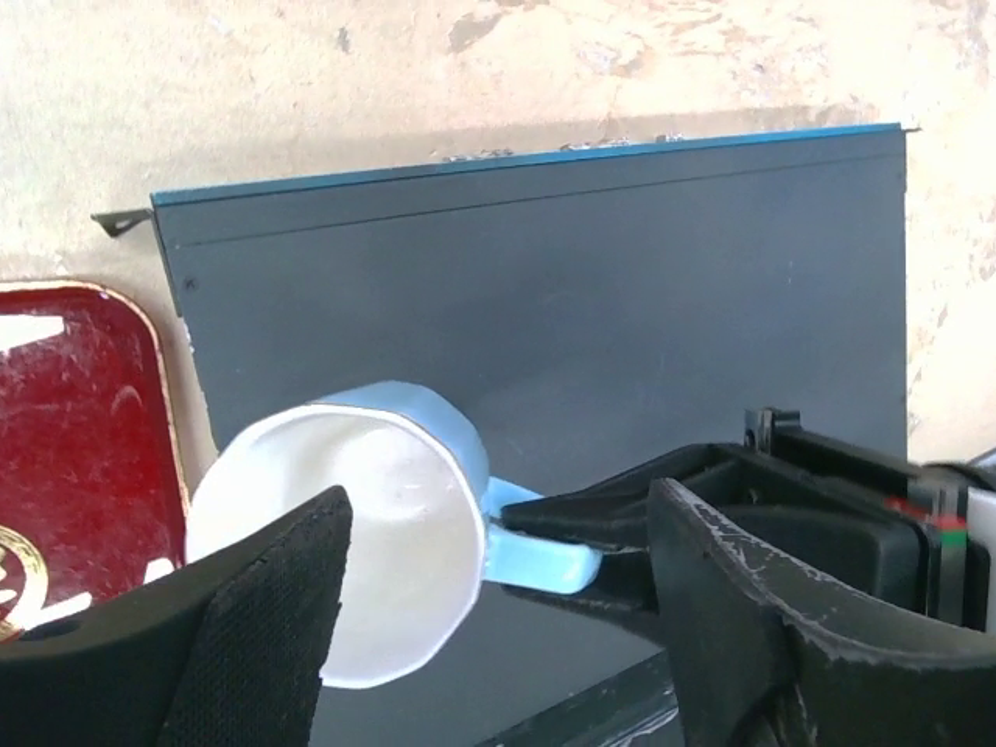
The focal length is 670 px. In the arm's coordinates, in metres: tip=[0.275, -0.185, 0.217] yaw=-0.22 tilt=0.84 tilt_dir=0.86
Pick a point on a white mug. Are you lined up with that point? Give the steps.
White mug: at (385, 462)
Going straight down, the gripper lands at: (440, 454)
Offset right in the image ≈ -0.005 m
Offset up in the image ≈ -0.009 m
Image right, in the arm's axes = (cos(yaw), sin(yaw)) = (cos(-0.22), sin(-0.22)) = (0.976, -0.218)
Image up, in the arm's axes = (-sin(yaw), cos(yaw)) = (0.218, 0.976)
Move = offset right × image right + offset up × image up = -0.005 × (0.976, -0.218) + (-0.009) × (0.218, 0.976) = (-0.007, -0.008) m
Target = tip + move = (0.275, -0.185) + (-0.007, -0.008) = (0.268, -0.193) m
Length of the move = √((-0.007)² + (-0.008)²) = 0.011 m
Lined up (within 0.02 m)? 0.011 < 0.02, so yes
